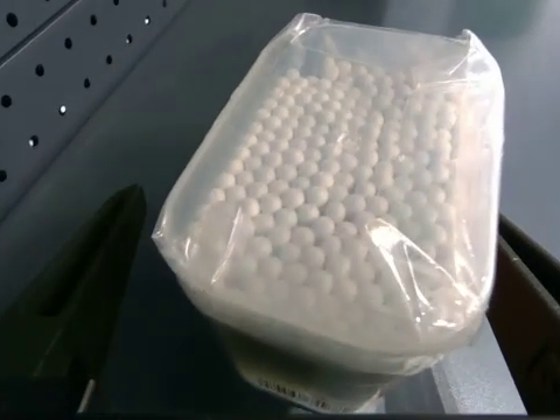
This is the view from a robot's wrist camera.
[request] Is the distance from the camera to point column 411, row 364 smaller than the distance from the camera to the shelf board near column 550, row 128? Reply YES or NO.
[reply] YES
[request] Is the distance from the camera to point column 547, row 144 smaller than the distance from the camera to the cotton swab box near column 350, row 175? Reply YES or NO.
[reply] NO
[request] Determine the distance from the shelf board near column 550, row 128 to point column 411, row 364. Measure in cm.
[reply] Looks like 18.2 centimeters.
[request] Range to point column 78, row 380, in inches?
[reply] I'd say 3.0 inches.
